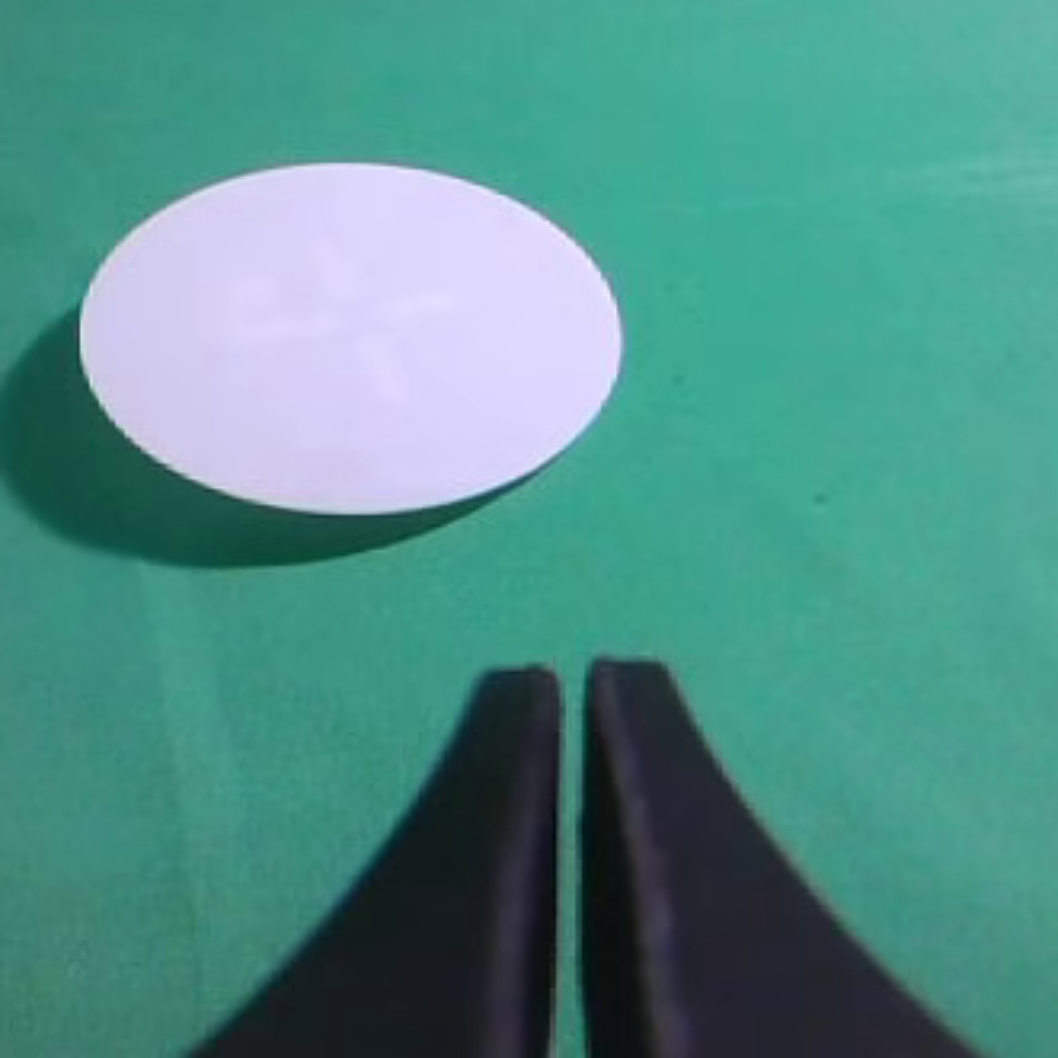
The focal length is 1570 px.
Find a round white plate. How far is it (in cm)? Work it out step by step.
Position in the image: (327, 337)
Endpoints: (81, 338), (621, 338)
Size in the image = 621 - 81 = 540 px
Physical size ≈ 11.7 cm
Distance from the camera = focal length · physical size / size in the image = 1570 · 11.7 / 540 = 34.0 cm
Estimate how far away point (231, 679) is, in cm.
28.0
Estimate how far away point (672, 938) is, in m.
0.08
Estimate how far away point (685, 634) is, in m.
0.28
